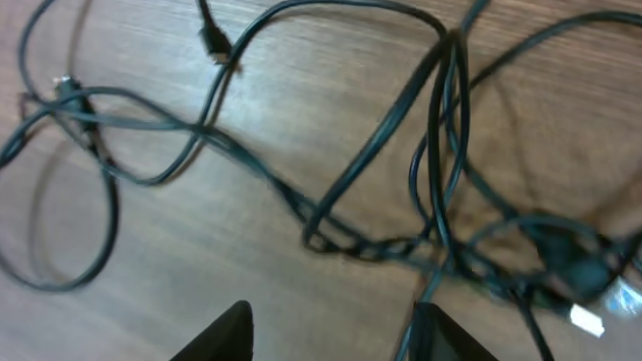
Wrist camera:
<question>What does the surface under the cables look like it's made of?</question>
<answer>Wood or a wood-look laminate</answer>
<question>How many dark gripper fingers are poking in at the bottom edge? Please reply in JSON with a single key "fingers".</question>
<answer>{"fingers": 2}</answer>
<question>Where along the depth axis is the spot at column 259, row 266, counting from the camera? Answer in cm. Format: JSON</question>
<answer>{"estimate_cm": 19.2}</answer>
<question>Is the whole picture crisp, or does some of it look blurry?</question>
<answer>Some of it looks blurry, especially toward the right side.</answer>
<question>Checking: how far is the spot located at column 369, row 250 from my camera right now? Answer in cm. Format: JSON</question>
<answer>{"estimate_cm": 17.5}</answer>
